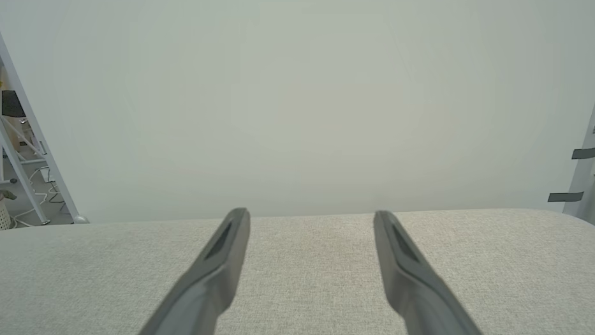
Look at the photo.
[request] Could you estimate how far pixel (479, 140) is from the camera, in metres? Roughly is fine.
[reply] 0.59 m
[request] Along the viewing direction, how far away is pixel (549, 300), in metres? Roughly is fine.
[reply] 0.28 m
[request] Can you tell how far pixel (236, 46) is from the camera, in metres? Roughly is fine.
[reply] 0.60 m
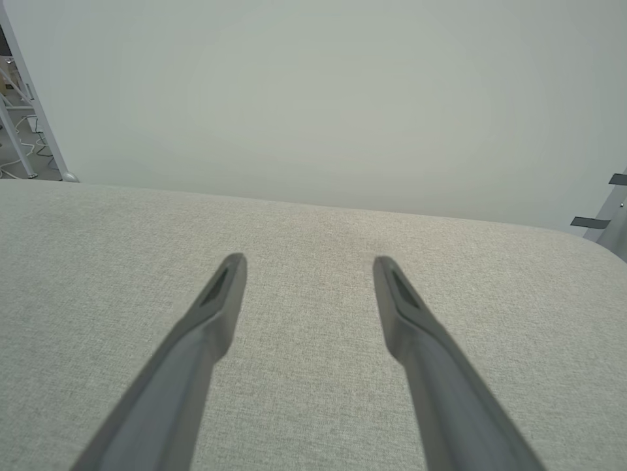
[request] Could you estimate how far pixel (543, 19) is from the camera, in metres? Roughly is fine.
[reply] 0.45 m
[request] Along the viewing direction, how far away is pixel (571, 263), in metres? Roughly is fine.
[reply] 0.39 m
[request] Can you tell how far pixel (386, 186) is from the camera, in metres? Roughly is fine.
[reply] 0.64 m
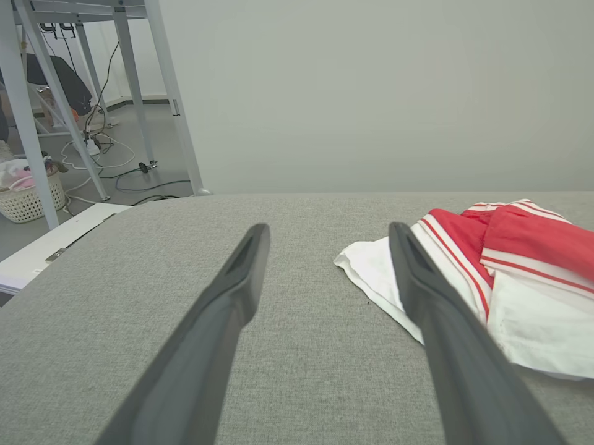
[request] Could you estimate how far pixel (214, 337) is from the camera, in metres? Roughly is fine.
[reply] 0.07 m
[request] Along the viewing direction, how far away is pixel (356, 403), in metres? Roughly is fine.
[reply] 0.19 m
[request] Can you tell how far pixel (364, 369) is from the camera, in metres? Roughly is fine.
[reply] 0.21 m
